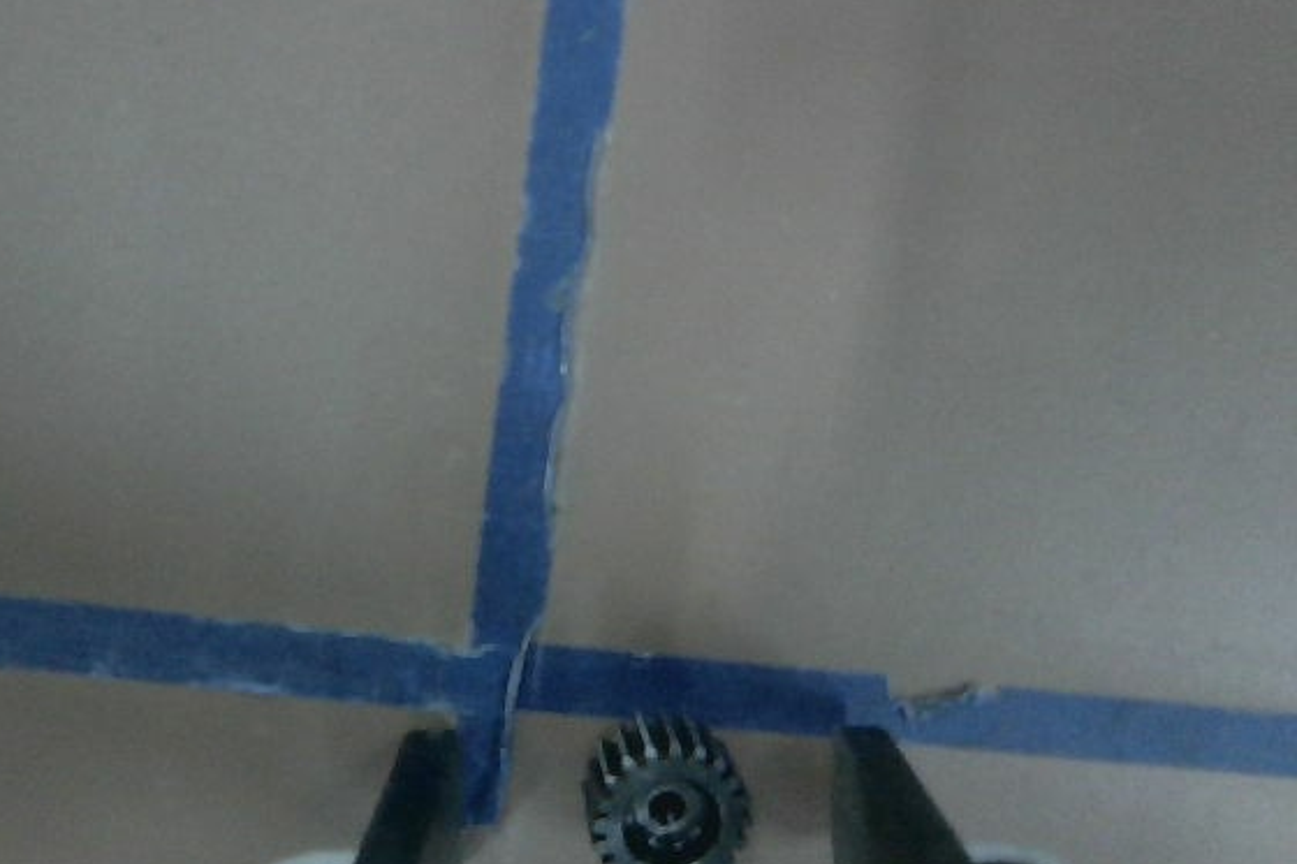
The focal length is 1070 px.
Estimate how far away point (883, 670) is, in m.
0.153
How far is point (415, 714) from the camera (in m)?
0.149
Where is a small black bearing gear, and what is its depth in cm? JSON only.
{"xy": [665, 791], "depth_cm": 14.7}
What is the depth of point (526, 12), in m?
0.136
